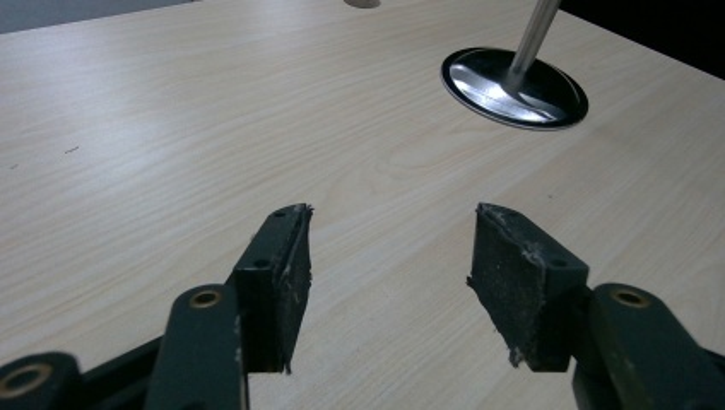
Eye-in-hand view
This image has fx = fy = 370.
Using depth, how far is the point at (159, 152) from the point at (19, 82)?
1: 146 millimeters
2: 77 millimeters

1

Estimate the distance from the camera to the point at (185, 246).
1: 343 millimeters
2: 216 millimeters

2

what is distance of the point at (477, 335) to the camera
1: 388 millimeters
2: 203 millimeters

2

What's the length of the vector from the point at (359, 76) to the point at (559, 28)?
1: 212 millimeters
2: 317 millimeters

2

Please report the distance between the lens and the point at (559, 28).
1: 492 millimeters
2: 280 millimeters
3: 866 millimeters
4: 159 millimeters

1

For this image, determine the depth of the point at (159, 152).
1: 575 millimeters
2: 263 millimeters

2

How far from the camera would you say the point at (19, 82) is?
1: 446 millimeters
2: 294 millimeters

2

